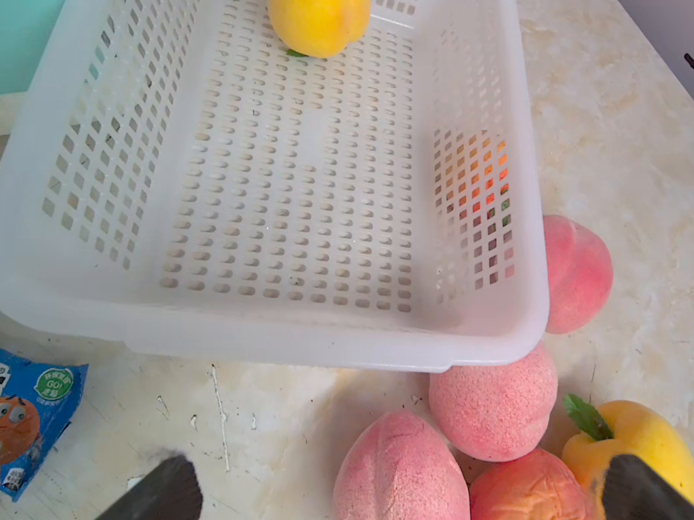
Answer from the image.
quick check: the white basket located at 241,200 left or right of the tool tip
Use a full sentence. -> From the hand's current position, the white basket located at 241,200 is to the left.
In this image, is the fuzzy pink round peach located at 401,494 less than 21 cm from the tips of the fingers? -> Yes
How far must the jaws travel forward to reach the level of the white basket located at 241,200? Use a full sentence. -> Only counting the approach direction, the white basket located at 241,200 is forward of the fingertip plane by 22.4 cm.
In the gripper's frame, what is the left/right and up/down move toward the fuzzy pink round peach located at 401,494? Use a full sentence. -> The in-plane displacement from the gripper axis to the fuzzy pink round peach located at 401,494 amounts to 0.3 cm right and 11.7 cm down.
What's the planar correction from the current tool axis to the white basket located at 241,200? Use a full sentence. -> The in-plane displacement from the gripper axis to the white basket located at 241,200 amounts to 10.8 cm left and 3.0 cm down.
